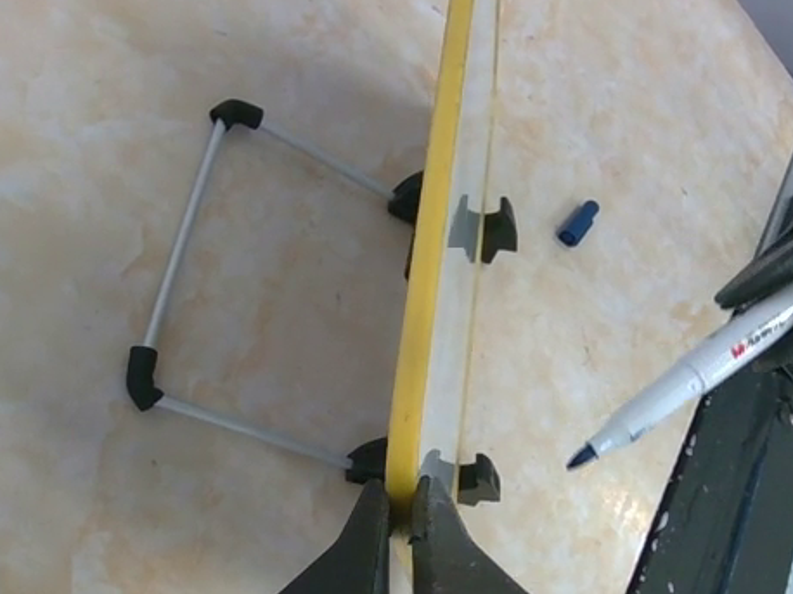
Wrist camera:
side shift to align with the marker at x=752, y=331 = Right 0.08 m.
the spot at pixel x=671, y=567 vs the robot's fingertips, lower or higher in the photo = Lower.
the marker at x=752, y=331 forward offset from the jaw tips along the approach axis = 0.04 m.
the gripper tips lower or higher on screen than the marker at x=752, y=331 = Lower.
